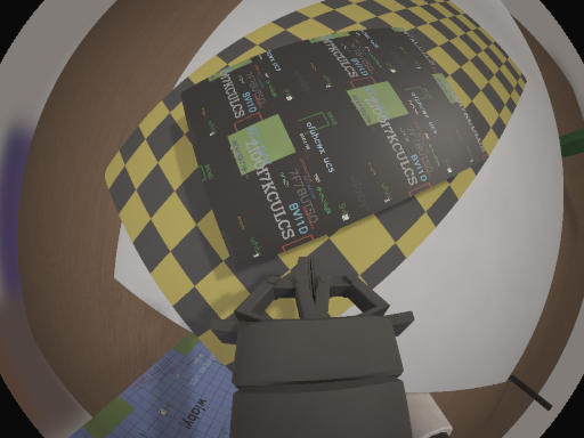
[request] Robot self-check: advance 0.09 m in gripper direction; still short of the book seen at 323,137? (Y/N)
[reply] N
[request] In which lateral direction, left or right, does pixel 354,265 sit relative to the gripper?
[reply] right
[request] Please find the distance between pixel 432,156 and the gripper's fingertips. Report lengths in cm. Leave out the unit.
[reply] 11.9
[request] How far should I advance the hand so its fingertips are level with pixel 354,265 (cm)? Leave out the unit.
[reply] 1.7
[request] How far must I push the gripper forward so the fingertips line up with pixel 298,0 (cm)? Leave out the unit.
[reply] 22.2
